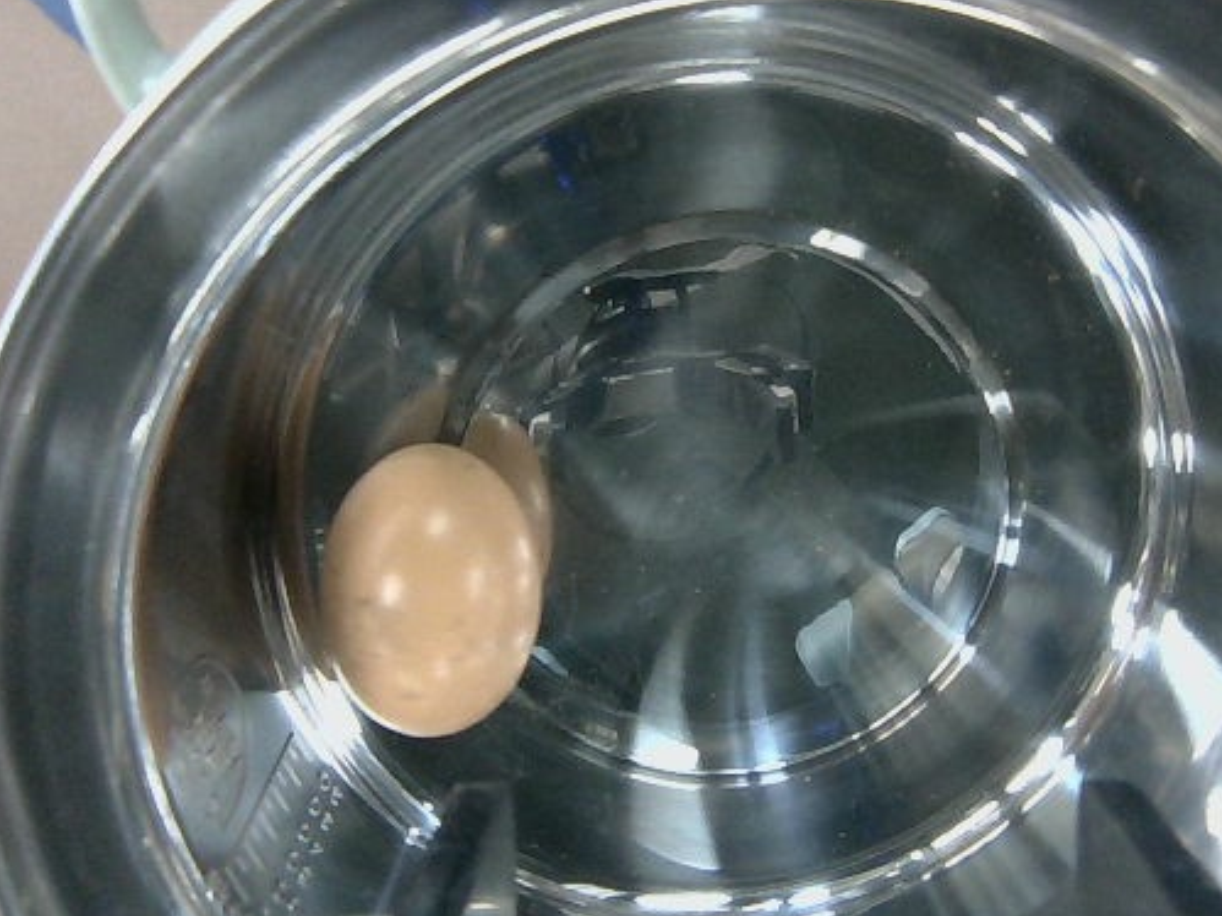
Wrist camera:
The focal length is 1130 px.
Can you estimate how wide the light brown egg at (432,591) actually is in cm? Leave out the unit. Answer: 4.5
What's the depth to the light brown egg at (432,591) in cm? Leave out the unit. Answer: 22.8
